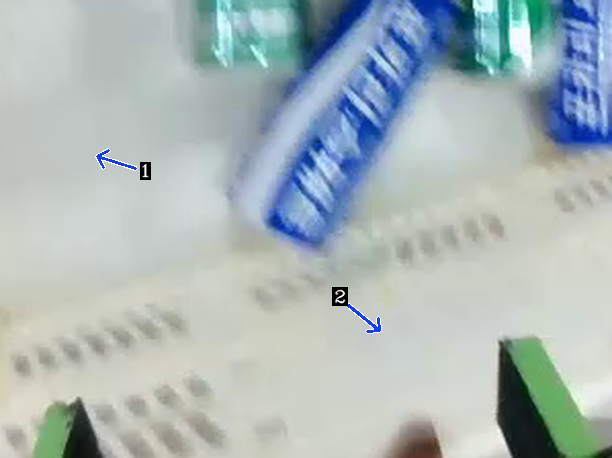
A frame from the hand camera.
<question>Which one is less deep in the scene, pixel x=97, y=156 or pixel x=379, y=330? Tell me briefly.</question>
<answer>Pretty sure it's pixel x=379, y=330.</answer>
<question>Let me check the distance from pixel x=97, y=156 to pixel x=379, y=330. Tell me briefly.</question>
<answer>Close to 0.156 m.</answer>
